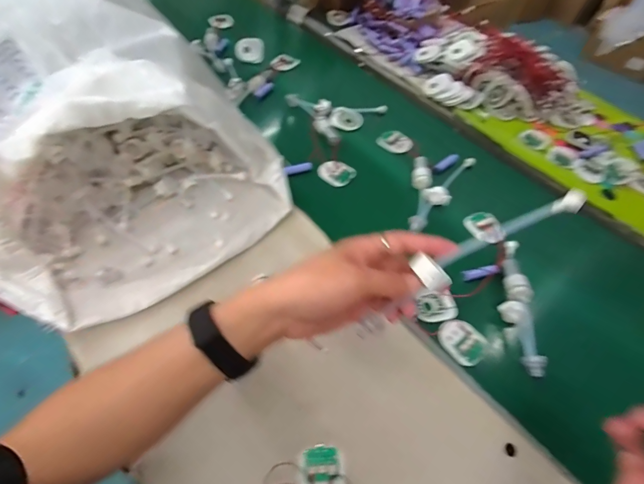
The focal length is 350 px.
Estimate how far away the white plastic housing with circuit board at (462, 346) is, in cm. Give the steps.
Endpoints: (443, 322), (482, 361)
Physical size ≈ 7.0 cm
Apparent size = √((482 − 443)² + (361 − 322)²) = 55 px
Depth = focal length × physical size ÷ apparent size = 350 × 7.0 ÷ 55 = 44.5 cm
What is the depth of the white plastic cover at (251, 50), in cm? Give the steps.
Endpoints: (233, 50), (264, 50)
Physical size ≈ 7.0 cm
Apparent size = 264 − 233 = 31 px
Depth = focal length × physical size ÷ apparent size = 350 × 7.0 ÷ 31 = 79.0 cm
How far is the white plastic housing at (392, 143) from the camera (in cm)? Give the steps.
Endpoints: (381, 134), (409, 151)
Physical size ≈ 6.3 cm
Apparent size = √((409 − 381)² + (151 − 134)²) = 33 px
Depth = focal length × physical size ÷ apparent size = 350 × 6.3 ÷ 33 = 66.8 cm
